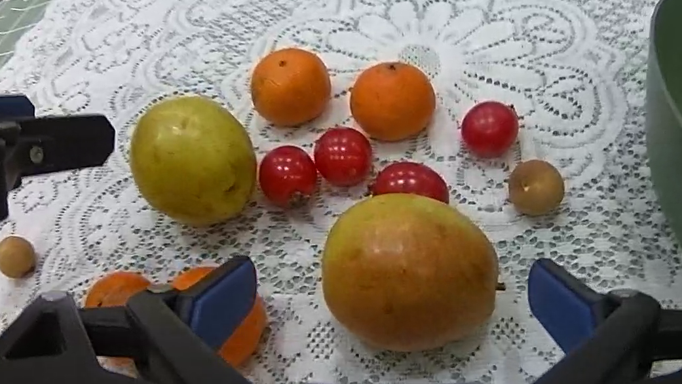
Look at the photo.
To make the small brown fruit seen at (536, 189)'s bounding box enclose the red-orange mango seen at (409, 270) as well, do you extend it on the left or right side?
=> left
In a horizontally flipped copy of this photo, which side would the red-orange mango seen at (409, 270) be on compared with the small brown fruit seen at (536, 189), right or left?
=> right
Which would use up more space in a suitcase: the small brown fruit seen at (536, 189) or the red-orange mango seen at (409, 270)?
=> the red-orange mango
